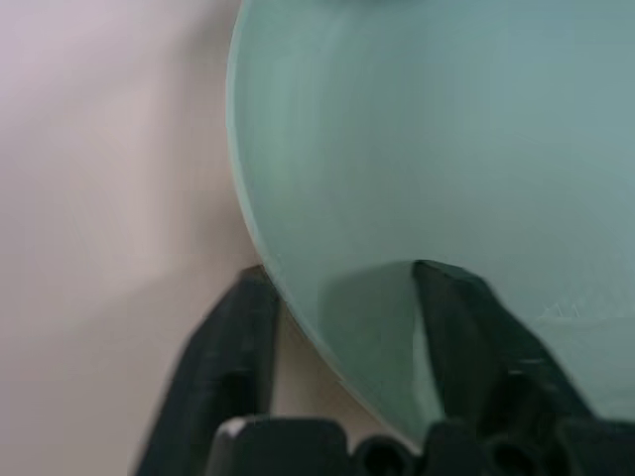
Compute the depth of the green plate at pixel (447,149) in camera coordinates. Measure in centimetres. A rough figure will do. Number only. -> 11
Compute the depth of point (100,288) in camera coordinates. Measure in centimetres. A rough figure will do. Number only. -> 10
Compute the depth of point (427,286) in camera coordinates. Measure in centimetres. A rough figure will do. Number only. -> 10
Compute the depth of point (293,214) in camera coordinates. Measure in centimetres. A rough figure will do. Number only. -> 10
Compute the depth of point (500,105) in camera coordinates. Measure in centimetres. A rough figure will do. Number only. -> 12
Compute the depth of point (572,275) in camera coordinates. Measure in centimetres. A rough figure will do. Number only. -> 11
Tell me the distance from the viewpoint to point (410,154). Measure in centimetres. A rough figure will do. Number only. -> 11
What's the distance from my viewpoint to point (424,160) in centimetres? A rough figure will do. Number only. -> 11
